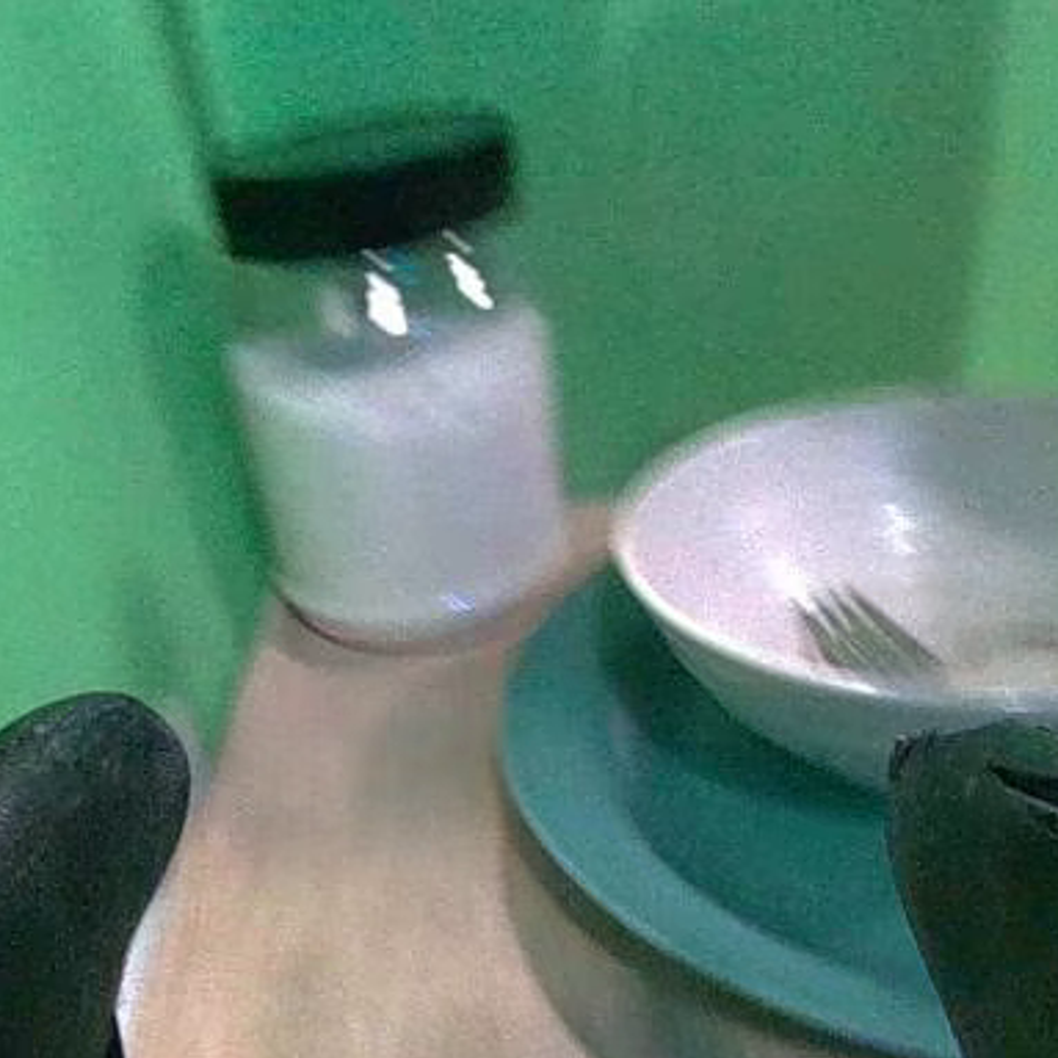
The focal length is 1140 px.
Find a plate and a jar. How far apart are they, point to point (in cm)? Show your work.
Plate: at (741, 857), depth: about 26.9 cm
Jar: at (390, 374), depth: about 33.3 cm
Gap across the image: about 15.7 cm
Depth gap = 33.3 - 26.9 = 6.4 cm
Distance = sqrt(gap across the image^2 + depth gap^2) = sqrt(15.7^2 + 6.4^2) = 17.0 cm
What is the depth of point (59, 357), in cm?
28.4
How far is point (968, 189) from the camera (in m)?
0.397
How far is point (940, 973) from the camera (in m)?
0.092
